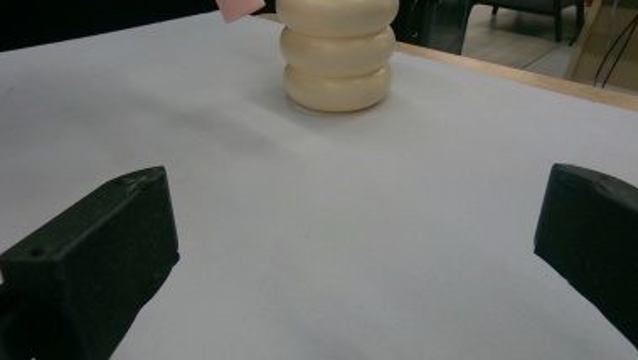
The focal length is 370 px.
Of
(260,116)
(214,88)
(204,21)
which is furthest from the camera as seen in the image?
(204,21)

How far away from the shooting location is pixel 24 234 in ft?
0.707

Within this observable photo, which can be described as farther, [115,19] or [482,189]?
[115,19]

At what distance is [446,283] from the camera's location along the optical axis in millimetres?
177

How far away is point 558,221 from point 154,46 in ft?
1.771

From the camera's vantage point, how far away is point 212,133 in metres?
0.305

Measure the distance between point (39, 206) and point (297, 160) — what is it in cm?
16.8

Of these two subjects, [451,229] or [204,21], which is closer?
[451,229]

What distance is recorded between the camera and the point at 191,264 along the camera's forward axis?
0.635 feet

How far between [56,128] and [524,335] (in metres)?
0.373

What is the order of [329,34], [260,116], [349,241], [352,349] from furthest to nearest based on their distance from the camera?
[260,116] → [329,34] → [349,241] → [352,349]

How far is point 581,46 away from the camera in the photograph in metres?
1.256

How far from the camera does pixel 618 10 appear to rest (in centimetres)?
114.0

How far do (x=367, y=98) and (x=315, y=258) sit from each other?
0.176 metres

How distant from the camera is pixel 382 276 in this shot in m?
0.183

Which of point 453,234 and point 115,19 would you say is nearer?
point 453,234

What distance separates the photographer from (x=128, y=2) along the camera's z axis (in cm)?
73.2

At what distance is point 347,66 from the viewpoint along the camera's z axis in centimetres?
29.9

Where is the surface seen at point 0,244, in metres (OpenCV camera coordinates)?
(-0.179, 0.037, 0.209)

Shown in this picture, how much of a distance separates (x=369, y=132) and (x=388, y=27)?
0.299 ft

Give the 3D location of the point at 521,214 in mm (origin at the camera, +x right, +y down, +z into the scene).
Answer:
(121, 21, 215)

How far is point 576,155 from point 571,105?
9.6cm

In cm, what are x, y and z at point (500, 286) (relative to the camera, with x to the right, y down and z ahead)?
(8.9, 5.2, 17.4)
